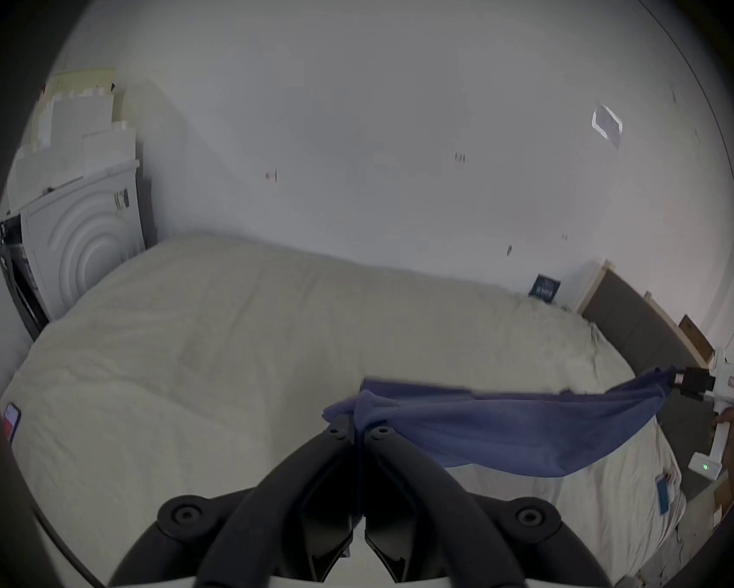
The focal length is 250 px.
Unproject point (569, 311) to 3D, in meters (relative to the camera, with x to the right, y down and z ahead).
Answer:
(0.997, 0.071, 0.939)

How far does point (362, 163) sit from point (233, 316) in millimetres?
639

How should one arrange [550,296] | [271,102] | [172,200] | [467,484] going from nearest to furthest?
[467,484]
[271,102]
[172,200]
[550,296]

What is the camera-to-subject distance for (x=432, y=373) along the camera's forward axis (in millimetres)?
492

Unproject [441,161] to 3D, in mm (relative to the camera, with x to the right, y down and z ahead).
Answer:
(263, -467, 760)

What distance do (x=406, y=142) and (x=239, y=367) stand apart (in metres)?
0.82

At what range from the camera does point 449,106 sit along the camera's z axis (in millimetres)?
649

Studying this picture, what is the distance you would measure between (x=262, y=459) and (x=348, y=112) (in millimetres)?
939

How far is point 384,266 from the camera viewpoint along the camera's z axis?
0.96 m

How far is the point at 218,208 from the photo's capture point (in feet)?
2.78

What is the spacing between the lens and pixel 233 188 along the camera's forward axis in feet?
2.65

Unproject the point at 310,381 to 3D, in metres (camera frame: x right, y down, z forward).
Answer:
(-0.102, 0.157, 0.413)

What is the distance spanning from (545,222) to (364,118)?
83.0 centimetres

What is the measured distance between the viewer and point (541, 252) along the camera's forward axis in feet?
3.02

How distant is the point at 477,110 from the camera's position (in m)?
0.65

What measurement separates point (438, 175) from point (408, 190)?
0.12m

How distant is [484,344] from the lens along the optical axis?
2.013 ft

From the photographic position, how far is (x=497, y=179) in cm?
77.6

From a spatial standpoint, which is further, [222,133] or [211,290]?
[222,133]

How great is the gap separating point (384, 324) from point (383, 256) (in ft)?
1.37

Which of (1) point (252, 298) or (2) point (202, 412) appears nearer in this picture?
(2) point (202, 412)

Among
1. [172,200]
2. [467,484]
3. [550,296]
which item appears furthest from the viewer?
[550,296]

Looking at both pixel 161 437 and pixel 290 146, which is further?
pixel 290 146
